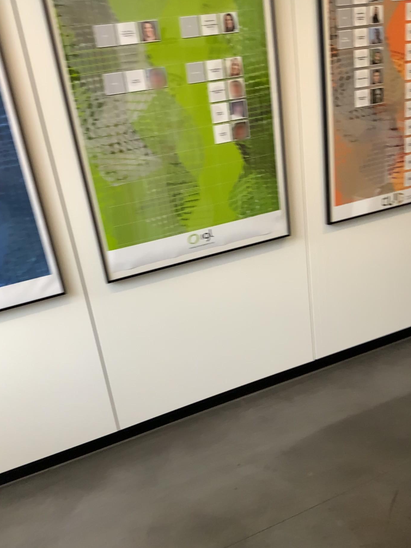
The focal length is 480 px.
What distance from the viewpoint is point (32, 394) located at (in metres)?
2.14

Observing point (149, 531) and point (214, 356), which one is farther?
point (214, 356)

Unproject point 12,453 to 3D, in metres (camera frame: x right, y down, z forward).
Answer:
(-0.87, 0.81, 2.18)

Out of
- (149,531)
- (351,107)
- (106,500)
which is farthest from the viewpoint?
(351,107)

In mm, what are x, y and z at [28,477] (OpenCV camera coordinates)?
(-819, 941, 2231)

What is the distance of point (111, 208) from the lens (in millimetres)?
1996

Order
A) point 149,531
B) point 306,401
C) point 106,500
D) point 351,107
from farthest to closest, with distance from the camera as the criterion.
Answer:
point 306,401, point 351,107, point 106,500, point 149,531

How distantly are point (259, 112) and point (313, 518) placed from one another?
5.50 feet

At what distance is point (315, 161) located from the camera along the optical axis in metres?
2.32

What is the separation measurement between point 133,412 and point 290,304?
969 millimetres

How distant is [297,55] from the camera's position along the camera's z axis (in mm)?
2120

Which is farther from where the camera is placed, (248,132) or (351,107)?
(351,107)

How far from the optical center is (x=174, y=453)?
7.43 ft

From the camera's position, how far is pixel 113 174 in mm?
1957

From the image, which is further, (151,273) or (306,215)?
(306,215)

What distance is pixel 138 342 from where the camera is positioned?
226 centimetres

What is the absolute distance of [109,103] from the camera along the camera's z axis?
186cm

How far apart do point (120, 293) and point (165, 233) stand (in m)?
0.34

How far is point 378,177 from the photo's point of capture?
8.09 feet

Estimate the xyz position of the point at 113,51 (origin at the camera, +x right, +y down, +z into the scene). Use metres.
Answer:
(-0.35, -0.85, 1.81)

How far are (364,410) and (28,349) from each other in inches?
63.0

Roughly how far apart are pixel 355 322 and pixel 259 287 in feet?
2.32

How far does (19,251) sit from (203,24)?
3.82 ft
